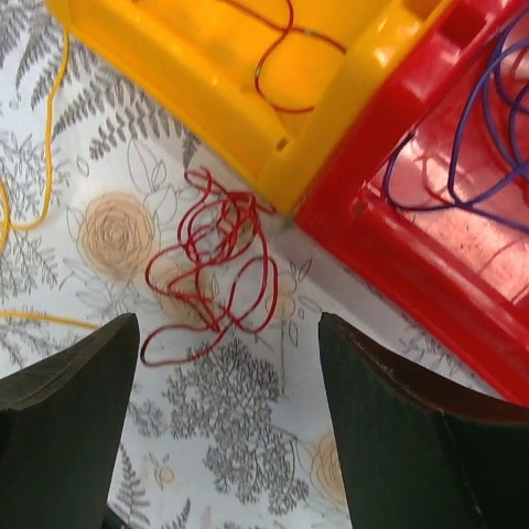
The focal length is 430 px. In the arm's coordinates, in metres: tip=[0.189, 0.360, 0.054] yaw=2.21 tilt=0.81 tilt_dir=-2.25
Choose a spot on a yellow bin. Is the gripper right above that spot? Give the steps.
Yellow bin: pixel (193, 52)
Going straight down, the gripper lands at: (252, 305)
Gap right in the picture ≈ -0.009 m
Gap up in the picture ≈ 0.088 m
Picture right, in the arm's axes = (cos(yaw), sin(yaw)) = (cos(2.21), sin(2.21)) = (-0.597, 0.803)
Picture up, in the arm's axes = (-sin(yaw), cos(yaw)) = (-0.803, -0.597)
Move = gap right * picture right + gap up * picture up = -0.009 * (-0.597, 0.803) + 0.088 * (-0.803, -0.597) = (-0.065, -0.060) m
Target = tip + move = (0.189, 0.360) + (-0.065, -0.060) = (0.124, 0.300) m
Distance to move = sqrt((-0.065)^2 + (-0.060)^2) = 0.088 m
Lined up (within 0.02 m)? 0.088 >= 0.02, so no
